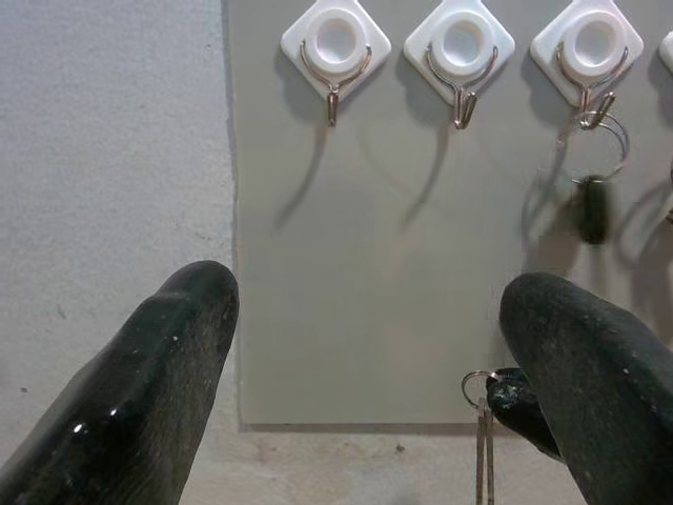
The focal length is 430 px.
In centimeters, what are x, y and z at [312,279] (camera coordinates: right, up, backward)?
(-1.4, -1.4, -22.9)

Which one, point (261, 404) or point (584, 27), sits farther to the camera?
point (261, 404)

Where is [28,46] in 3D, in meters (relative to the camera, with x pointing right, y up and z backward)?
(-0.154, 0.102, -0.210)

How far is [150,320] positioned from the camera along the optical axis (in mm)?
71

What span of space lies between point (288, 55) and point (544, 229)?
0.16 m

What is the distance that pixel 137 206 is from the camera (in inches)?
8.83

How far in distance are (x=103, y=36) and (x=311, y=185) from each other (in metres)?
0.13

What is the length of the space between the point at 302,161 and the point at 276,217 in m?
0.03

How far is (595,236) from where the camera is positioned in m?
0.22

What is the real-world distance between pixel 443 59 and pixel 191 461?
0.643 ft

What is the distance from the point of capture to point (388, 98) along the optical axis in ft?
0.69

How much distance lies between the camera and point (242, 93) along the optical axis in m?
0.21

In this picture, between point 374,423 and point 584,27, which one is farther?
point 374,423

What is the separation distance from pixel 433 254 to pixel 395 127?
6.8 cm

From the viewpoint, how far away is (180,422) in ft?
0.23

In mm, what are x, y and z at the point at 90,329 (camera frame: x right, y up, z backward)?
(-138, -43, -236)

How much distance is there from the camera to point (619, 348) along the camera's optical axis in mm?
67

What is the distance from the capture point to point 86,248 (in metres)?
0.23

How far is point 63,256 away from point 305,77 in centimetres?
16.0

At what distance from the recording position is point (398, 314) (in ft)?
0.76
